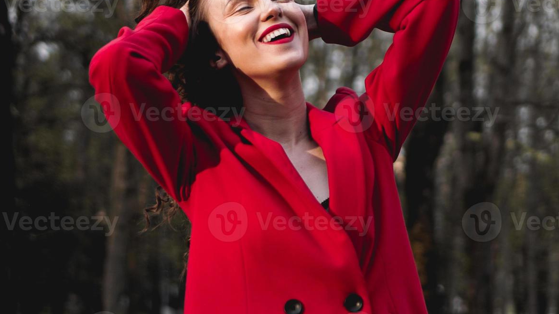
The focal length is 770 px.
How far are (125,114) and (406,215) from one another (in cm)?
759

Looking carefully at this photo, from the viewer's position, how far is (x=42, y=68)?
61.8 feet

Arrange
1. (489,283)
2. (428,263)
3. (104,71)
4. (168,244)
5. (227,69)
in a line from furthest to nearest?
(168,244)
(489,283)
(428,263)
(227,69)
(104,71)

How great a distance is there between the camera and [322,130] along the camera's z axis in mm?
2294

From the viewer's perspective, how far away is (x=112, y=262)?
49.3 ft

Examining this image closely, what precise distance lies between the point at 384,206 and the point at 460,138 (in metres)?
10.3

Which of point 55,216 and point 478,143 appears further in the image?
point 55,216

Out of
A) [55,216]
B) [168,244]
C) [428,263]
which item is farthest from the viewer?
[168,244]

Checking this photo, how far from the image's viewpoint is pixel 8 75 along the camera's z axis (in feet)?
14.8

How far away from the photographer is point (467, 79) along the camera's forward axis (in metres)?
10.9

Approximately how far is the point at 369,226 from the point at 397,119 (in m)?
0.39

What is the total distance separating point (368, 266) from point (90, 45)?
1258 cm

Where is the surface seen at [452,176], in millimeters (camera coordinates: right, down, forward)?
(6140, 692, 27037)

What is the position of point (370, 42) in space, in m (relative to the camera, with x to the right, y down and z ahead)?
(2.95, -3.69, 24.53)

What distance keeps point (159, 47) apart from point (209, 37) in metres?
0.31

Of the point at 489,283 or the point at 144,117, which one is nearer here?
the point at 144,117

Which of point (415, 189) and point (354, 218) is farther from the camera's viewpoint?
point (415, 189)

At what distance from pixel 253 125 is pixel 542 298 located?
29.8 metres

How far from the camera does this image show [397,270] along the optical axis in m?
2.15

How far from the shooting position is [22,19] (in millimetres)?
11906

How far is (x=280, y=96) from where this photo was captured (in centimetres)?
233

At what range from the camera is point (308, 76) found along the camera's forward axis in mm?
24174

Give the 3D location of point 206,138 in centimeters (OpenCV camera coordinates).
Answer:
(-21, -6, 224)
